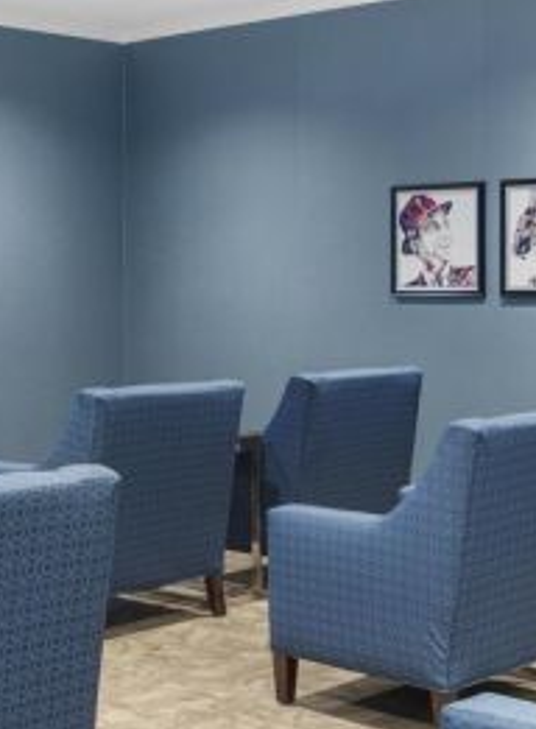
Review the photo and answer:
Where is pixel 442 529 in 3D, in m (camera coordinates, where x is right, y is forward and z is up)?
(0.40, 3.41, -0.37)

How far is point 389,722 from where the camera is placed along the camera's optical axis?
3.71 metres

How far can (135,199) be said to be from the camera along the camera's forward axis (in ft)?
24.5

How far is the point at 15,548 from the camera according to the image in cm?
233

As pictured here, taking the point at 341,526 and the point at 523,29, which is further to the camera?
the point at 523,29

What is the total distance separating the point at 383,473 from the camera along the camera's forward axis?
512cm

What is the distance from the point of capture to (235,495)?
5286 millimetres

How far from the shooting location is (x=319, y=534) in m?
3.72

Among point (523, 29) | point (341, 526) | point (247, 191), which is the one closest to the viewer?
point (341, 526)

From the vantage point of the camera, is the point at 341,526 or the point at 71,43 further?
the point at 71,43

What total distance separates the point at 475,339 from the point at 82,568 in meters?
3.84

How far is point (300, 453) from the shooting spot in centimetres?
478

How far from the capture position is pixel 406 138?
632 centimetres

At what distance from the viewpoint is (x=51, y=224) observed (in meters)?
7.15

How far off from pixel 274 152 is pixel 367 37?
2.37 ft

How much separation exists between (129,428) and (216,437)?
378mm

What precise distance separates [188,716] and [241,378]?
3.28 meters

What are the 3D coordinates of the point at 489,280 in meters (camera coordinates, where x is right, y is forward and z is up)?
(0.90, 6.04, 0.34)

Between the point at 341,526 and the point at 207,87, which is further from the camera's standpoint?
the point at 207,87

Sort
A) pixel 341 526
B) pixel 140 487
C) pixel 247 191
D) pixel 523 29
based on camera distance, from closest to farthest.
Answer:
pixel 341 526 < pixel 140 487 < pixel 523 29 < pixel 247 191

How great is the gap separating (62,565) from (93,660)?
8.1 inches

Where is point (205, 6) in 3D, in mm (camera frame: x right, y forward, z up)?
(-291, 6775, 1654)

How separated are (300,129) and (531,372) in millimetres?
1640
